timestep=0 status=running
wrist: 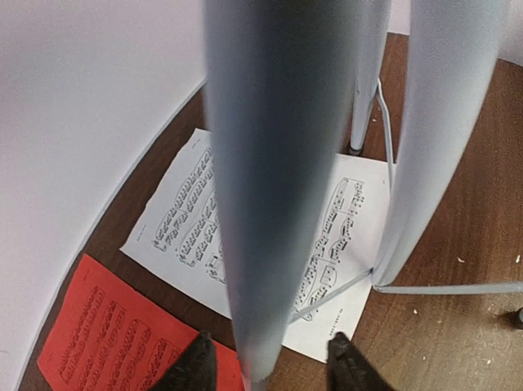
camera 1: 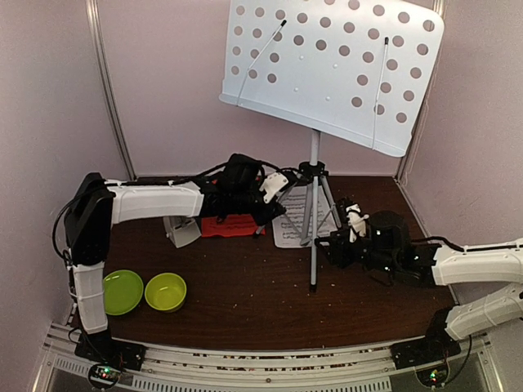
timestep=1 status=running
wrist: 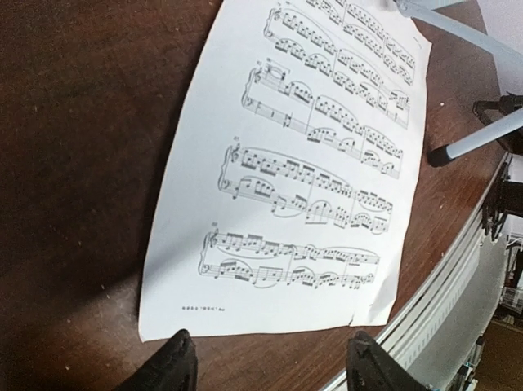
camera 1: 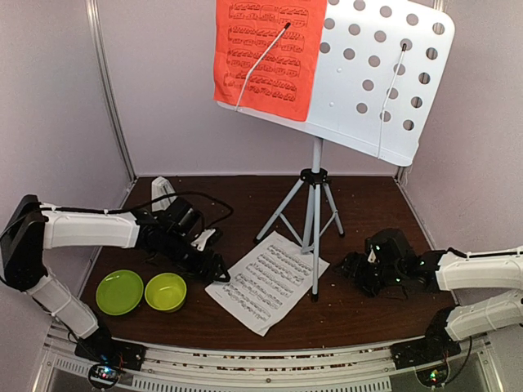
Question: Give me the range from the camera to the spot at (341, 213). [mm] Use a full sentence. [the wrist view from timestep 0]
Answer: Relative to the camera, the spot at (341, 213) sits at a depth of 271 millimeters.

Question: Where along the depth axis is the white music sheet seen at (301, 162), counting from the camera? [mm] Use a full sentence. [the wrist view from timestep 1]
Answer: The distance from the camera to the white music sheet seen at (301, 162) comes out to 165 millimeters.

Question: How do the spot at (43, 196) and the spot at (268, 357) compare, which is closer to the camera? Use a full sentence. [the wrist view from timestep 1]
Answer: Looking at the spot at (43, 196) and the spot at (268, 357), what sits nearer the lens is the spot at (43, 196).

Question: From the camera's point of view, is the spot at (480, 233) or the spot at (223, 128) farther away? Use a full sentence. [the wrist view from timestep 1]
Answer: Checking the spot at (223, 128) against the spot at (480, 233), the farther from the camera turns out to be the spot at (480, 233).

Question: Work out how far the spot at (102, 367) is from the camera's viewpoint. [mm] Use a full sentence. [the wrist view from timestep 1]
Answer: From where the picture was taken, the spot at (102, 367) is about 116 millimeters away.

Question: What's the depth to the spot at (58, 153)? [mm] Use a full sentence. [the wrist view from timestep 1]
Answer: The depth of the spot at (58, 153) is 97 millimeters.

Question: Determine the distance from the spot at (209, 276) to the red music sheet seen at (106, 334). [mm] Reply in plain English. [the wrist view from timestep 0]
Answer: Straight-line distance, the spot at (209, 276) to the red music sheet seen at (106, 334): 163 millimeters.

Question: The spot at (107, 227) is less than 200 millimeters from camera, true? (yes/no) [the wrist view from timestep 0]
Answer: no

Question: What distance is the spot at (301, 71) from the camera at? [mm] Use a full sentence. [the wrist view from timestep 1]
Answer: The depth at the spot at (301, 71) is 156 millimeters.

